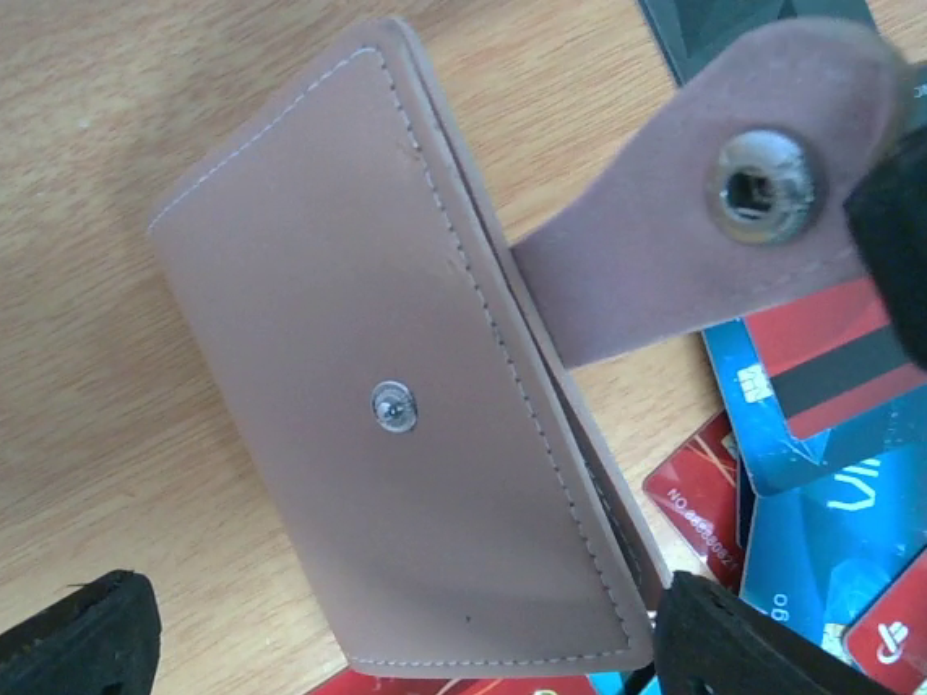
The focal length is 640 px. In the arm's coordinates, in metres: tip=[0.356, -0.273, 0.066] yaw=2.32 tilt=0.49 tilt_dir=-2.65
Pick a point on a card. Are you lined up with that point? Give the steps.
Card: pixel (885, 642)
Going straight down, the gripper lands at: (393, 576)
Error right in the picture: about 0.124 m
Error up in the picture: about -0.027 m
Picture right, in the arm's axes = (cos(yaw), sin(yaw)) = (cos(2.32), sin(2.32)) = (-0.681, 0.732)
Picture up, in the arm's axes = (-sin(yaw), cos(yaw)) = (-0.732, -0.681)
Move = error right * picture right + error up * picture up = 0.124 * (-0.681, 0.732) + (-0.027) * (-0.732, -0.681) = (-0.065, 0.109) m
New position = tip + move = (0.356, -0.273) + (-0.065, 0.109) = (0.291, -0.164) m
Distance to move = sqrt((-0.065)^2 + 0.109^2) = 0.127 m
Lined up (within 0.02 m)? 0.127 >= 0.02, so no
